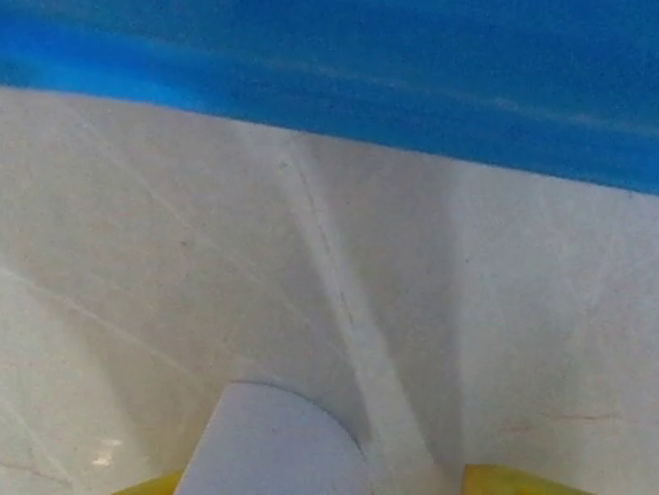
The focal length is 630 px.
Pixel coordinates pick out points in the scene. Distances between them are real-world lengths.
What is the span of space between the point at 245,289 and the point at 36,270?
30mm

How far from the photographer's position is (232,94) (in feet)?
0.276

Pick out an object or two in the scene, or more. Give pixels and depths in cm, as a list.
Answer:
- blue tray (366, 16): 7.9 cm

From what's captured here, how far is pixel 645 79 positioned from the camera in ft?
0.267

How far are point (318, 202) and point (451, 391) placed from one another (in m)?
0.033

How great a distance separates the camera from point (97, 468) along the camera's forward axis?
0.096 m

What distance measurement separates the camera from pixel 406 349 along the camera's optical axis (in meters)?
0.090

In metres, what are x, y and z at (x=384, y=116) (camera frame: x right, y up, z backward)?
(0.007, 0.017, -0.083)

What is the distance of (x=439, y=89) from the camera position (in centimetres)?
8.1

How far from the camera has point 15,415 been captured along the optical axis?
0.095m

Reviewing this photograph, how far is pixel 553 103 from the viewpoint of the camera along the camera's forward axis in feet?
0.269

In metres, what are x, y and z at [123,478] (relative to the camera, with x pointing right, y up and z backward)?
(-0.031, -0.035, -0.096)

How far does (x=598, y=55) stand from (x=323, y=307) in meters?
0.049

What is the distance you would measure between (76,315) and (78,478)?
0.026 m

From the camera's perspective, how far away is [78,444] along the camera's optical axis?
95 millimetres
